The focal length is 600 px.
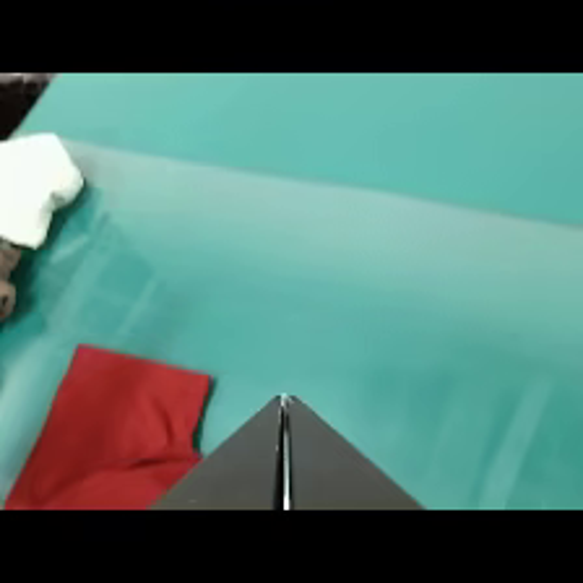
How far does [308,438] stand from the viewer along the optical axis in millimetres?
134

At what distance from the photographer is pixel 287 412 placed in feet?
0.504

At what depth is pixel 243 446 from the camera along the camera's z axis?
131mm

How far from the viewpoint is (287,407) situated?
6.19 inches

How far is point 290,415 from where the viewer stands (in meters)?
0.151

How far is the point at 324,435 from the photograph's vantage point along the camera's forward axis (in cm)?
13.6

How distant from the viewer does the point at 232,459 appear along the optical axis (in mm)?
123

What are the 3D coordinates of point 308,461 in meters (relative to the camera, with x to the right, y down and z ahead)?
(0.011, 0.028, 0.123)

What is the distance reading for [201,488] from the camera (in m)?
0.111

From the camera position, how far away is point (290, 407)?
0.514 feet
